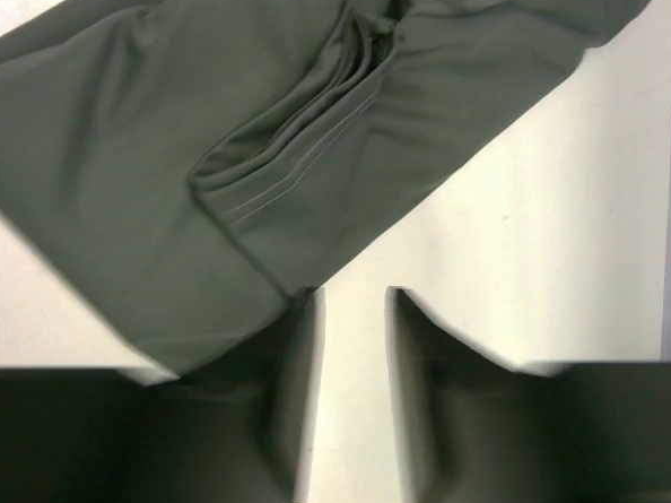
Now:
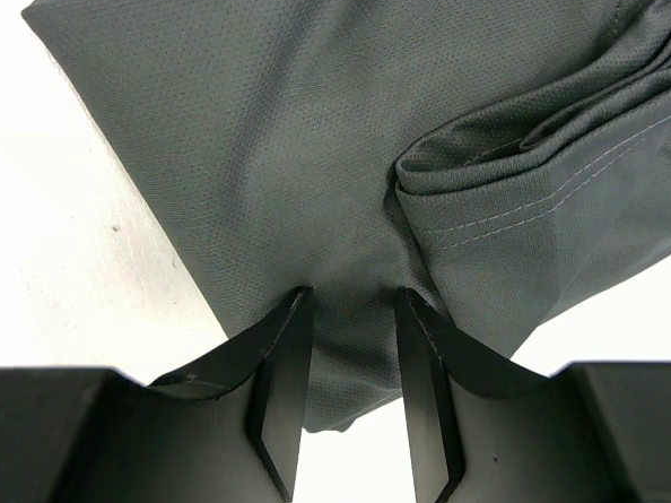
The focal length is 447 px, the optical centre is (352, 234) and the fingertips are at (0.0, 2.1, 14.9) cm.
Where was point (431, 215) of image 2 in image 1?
[219, 206]
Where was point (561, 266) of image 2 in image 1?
[322, 219]
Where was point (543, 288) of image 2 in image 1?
[316, 236]
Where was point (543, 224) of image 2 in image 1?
[293, 194]
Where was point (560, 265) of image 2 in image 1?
[321, 218]
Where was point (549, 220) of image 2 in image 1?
[296, 191]
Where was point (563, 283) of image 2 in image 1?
[330, 230]
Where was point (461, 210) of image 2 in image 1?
[234, 197]
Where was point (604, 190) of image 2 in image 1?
[335, 164]
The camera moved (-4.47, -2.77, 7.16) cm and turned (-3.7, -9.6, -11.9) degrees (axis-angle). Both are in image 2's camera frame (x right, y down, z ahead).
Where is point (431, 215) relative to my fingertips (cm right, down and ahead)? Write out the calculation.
Match in image 1: (219, 206)
Lens distortion: small
Corrected for the turn = (219, 206) rotated by (3.7, 9.6, 11.9) degrees = (307, 160)
Disparity in x = 307 − 431 = -124 px
Pixels from centre = 307 − 352 = -45 px
Depth = (focal length × move right − pixels from centre × move ahead) ÷ disparity = (447 × (-4.47) − (-45) × 7.16) ÷ (-124) = (-1998.09 − (-322.2)) ÷ (-124) = -1675.89 ÷ (-124) = 13.5 cm
Right of the camera = (x − centre x) × depth ÷ focal length = (431 − 352) × 13.5 ÷ 447 = 2.4 cm
Down from the camera = (y − centre y) × depth ÷ focal length = (215 − 234) × 13.5 ÷ 447 = -0.6 cm
From the fingertips = (right, down, depth) − fingertips = (2.4, -0.6, 13.5) − (0.0, 2.1, 14.9) = (2.4, -2.7, -1.4) cm
Would the fingertips close on that exact spot? no
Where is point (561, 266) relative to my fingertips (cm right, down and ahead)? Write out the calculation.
Match in image 1: (322, 219)
Lens distortion: small
Corrected for the turn = (322, 219) rotated by (3.7, 9.6, 11.9) degrees = (403, 192)
Disparity in x = 403 − 561 = -158 px
Pixels from centre = 403 − 352 = 51 px
Depth = (focal length × move right − pixels from centre × move ahead) ÷ disparity = (447 × (-4.47) − 51 × 7.16) ÷ (-158) = (-1998.09 − 365.16) ÷ (-158) = -2363.25 ÷ (-158) = 15.0 cm
Right of the camera = (x − centre x) × depth ÷ focal length = (561 − 352) × 15.0 ÷ 447 = 7.0 cm
Down from the camera = (y − centre y) × depth ÷ focal length = (266 − 234) × 15.0 ÷ 447 = 1.1 cm
From the fingertips = (right, down, depth) − fingertips = (7.0, 1.1, 15.0) − (0.0, 2.1, 14.9) = (7.0, -1.0, 0.1) cm
Would the fingertips close on that exact spot? no
